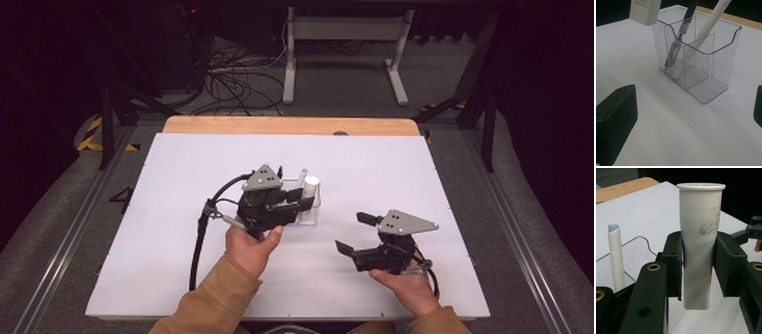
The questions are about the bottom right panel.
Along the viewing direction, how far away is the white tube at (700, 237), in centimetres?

8.4

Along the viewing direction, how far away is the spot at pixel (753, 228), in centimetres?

20.9

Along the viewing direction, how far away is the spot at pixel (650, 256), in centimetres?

20.9

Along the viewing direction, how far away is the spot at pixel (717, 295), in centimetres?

27.2

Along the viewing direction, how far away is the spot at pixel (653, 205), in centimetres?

43.8

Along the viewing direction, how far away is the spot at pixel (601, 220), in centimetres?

36.1

